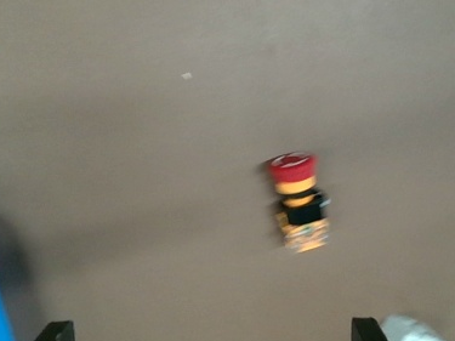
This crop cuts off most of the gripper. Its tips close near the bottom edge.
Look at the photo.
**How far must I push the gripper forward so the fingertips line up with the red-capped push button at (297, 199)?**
around 22.1 cm

